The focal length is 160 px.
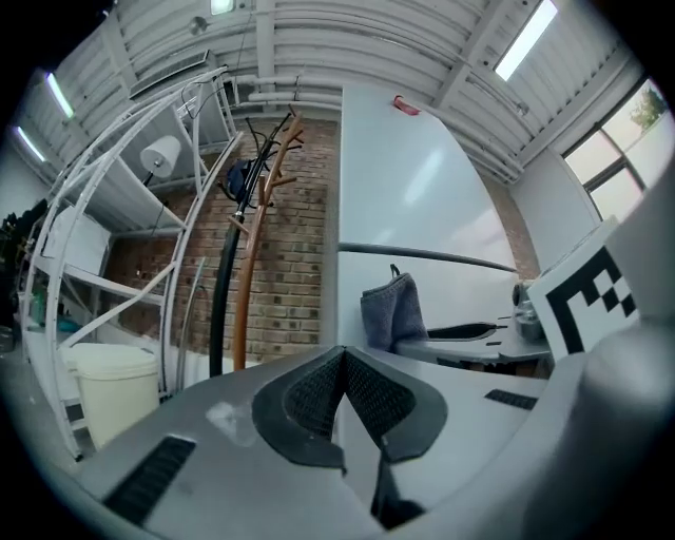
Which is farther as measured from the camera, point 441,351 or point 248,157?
point 248,157

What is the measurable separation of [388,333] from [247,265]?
40.4cm

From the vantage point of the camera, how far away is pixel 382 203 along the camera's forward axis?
0.835 ft

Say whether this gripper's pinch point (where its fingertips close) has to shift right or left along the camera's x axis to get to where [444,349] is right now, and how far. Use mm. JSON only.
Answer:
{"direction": "right", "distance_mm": 69}

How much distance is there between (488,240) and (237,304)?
642 millimetres

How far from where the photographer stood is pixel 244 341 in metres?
0.344

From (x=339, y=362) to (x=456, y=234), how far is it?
0.310 m

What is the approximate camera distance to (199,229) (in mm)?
787

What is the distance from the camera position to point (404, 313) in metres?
0.147

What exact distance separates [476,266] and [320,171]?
3.822 ft

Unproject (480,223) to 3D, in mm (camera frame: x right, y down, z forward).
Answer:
(342, -114, 315)

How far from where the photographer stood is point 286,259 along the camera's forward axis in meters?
0.829

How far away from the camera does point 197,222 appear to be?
798 millimetres

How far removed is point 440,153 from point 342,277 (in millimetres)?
517

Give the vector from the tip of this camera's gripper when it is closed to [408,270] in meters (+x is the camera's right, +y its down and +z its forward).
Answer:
(0.088, -0.051, 0.110)

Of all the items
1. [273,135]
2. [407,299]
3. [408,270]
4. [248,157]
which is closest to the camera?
[407,299]

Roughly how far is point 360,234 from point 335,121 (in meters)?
1.920

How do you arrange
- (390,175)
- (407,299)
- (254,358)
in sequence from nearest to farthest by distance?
1. (407,299)
2. (390,175)
3. (254,358)

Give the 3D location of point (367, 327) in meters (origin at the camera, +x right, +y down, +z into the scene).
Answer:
(0.024, 0.055, 0.144)

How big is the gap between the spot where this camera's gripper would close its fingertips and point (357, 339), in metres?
0.081

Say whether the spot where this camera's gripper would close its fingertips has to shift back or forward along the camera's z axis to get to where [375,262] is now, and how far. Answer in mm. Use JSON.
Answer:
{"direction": "forward", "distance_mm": 105}

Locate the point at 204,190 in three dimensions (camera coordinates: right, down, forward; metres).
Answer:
(-0.875, -0.501, 0.768)

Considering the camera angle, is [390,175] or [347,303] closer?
[347,303]

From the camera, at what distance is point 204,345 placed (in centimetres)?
61.6

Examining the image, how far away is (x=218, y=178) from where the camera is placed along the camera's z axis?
91.5 centimetres

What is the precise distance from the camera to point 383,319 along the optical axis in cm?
13.9
